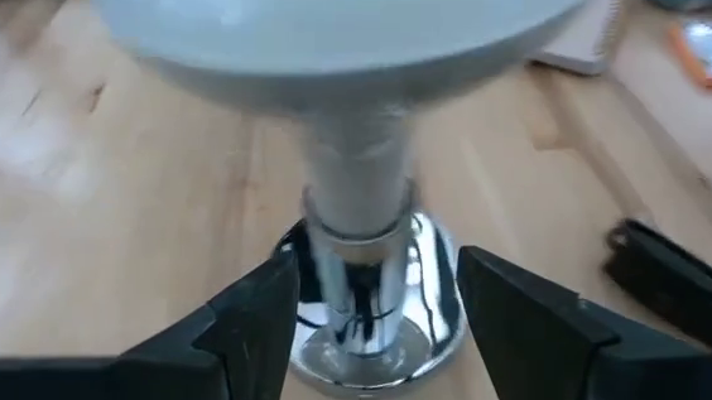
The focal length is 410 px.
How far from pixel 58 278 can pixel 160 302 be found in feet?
0.21

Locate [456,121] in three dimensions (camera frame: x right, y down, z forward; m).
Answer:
(0.068, -0.053, 0.281)

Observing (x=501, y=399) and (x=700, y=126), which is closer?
(x=501, y=399)

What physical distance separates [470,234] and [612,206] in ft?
0.28

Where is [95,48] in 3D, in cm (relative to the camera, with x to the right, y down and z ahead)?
(-23.1, -13.4, 35.2)

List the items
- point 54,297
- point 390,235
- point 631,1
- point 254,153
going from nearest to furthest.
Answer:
point 390,235 → point 54,297 → point 254,153 → point 631,1

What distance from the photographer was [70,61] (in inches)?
13.47

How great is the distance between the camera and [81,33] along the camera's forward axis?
369mm

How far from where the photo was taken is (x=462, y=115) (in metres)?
0.28

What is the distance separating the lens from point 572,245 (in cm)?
21.8

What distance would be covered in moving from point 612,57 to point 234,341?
0.36 meters

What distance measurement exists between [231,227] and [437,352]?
129mm

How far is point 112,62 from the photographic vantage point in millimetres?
338

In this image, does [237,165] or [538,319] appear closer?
[538,319]

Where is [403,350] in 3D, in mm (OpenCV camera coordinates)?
(20, 65, 177)

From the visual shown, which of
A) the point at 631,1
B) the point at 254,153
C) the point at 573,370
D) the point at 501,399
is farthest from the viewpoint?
the point at 631,1

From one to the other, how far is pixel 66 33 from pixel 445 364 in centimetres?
42.9

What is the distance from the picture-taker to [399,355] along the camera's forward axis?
0.18m

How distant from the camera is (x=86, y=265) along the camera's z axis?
0.22 m

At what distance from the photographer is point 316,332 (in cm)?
18.1

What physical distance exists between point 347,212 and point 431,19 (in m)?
0.07

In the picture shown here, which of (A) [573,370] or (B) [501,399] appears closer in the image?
(A) [573,370]

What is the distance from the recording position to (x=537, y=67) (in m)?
0.32
